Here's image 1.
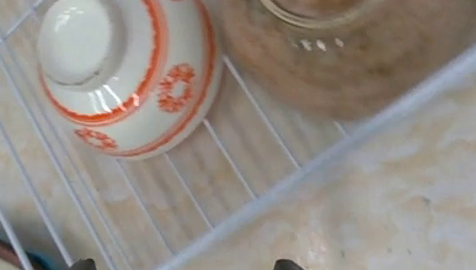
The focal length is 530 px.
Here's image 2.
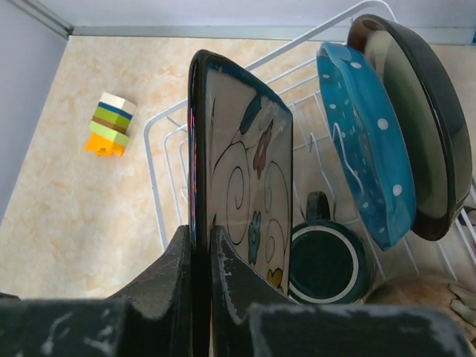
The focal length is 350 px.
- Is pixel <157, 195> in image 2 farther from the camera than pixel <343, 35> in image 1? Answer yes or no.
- yes
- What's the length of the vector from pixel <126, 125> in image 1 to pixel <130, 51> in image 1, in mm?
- 39 millimeters
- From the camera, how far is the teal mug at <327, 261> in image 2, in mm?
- 317 millimeters
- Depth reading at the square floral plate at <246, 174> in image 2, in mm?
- 171 millimeters
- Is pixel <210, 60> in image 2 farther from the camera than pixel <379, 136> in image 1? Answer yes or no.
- no
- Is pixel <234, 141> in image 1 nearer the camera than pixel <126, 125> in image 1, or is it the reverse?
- pixel <126, 125> in image 1
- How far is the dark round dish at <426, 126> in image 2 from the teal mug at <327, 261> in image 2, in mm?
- 143 millimeters
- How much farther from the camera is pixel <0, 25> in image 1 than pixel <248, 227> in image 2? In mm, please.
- 225 millimeters
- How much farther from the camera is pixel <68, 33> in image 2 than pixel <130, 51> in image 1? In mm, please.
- 532 millimeters
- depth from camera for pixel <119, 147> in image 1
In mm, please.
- 294 millimeters
